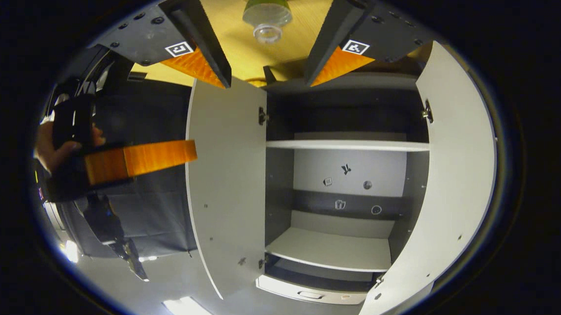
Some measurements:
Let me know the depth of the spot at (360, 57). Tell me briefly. 81 millimeters, roughly.
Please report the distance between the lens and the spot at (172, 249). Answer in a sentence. It's about 857 millimeters away.
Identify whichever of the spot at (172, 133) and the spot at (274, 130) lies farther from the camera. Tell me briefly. Looks like the spot at (172, 133).
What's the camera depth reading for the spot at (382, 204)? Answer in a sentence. The spot at (382, 204) sits about 538 millimeters away.
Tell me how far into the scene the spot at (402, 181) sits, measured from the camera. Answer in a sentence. That's 502 millimeters.
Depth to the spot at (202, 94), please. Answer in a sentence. The spot at (202, 94) sits about 271 millimeters away.
